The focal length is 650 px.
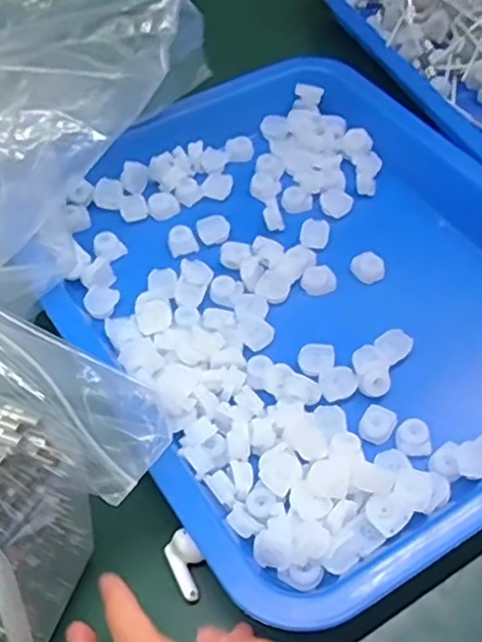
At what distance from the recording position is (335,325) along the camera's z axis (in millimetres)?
378

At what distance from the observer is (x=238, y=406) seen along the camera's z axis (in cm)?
31.9

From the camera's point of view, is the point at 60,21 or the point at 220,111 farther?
the point at 220,111

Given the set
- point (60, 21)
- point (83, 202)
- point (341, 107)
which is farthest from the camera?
point (341, 107)

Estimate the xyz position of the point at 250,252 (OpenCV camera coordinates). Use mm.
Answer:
(6, -35, 390)

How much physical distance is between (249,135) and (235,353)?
19.8 centimetres

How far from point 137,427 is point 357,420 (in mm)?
117

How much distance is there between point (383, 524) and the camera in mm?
272

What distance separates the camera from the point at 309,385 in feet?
1.070

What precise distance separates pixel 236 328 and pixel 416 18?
31.1 cm

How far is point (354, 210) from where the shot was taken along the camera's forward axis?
427 millimetres

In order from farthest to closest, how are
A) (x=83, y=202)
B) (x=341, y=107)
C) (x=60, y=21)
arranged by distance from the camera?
(x=341, y=107) → (x=83, y=202) → (x=60, y=21)

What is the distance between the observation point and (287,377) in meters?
0.330

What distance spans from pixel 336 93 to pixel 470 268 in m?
0.162

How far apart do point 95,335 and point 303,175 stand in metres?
0.176

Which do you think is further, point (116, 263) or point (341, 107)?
point (341, 107)

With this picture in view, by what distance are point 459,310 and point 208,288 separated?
14.7 centimetres

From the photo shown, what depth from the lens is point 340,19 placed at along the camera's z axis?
54.8 centimetres

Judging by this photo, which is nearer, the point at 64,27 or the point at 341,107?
the point at 64,27

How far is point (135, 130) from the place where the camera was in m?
0.447

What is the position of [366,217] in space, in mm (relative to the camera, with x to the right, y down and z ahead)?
(79, -60, 425)

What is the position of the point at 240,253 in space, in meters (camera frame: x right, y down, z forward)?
(0.000, -0.035, 0.390)

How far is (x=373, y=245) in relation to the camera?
0.410 m
